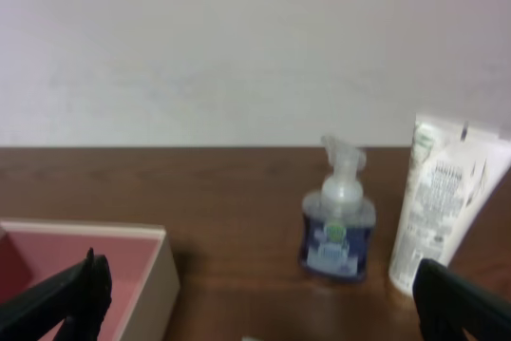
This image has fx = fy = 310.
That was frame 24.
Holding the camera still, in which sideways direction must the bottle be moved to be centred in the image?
left
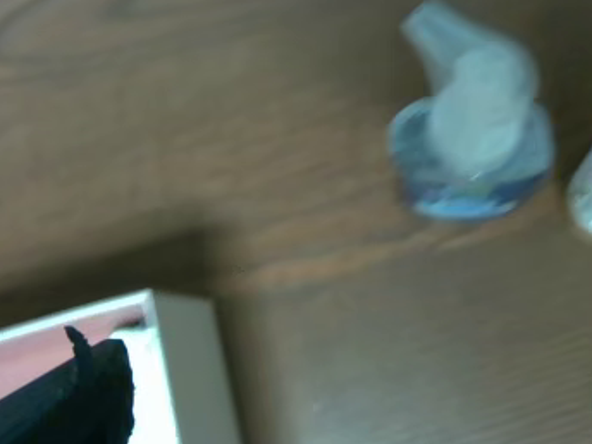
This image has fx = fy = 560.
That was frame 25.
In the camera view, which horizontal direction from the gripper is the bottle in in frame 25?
right
